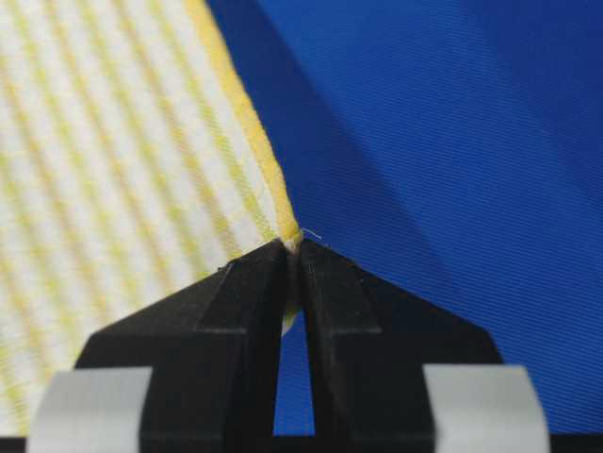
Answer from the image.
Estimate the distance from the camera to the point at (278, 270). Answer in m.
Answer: 0.127 m
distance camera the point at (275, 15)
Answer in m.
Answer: 0.258 m
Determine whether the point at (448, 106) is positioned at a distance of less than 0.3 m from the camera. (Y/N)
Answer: Y
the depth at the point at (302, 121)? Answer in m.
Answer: 0.244 m
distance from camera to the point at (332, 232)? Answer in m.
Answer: 0.230 m
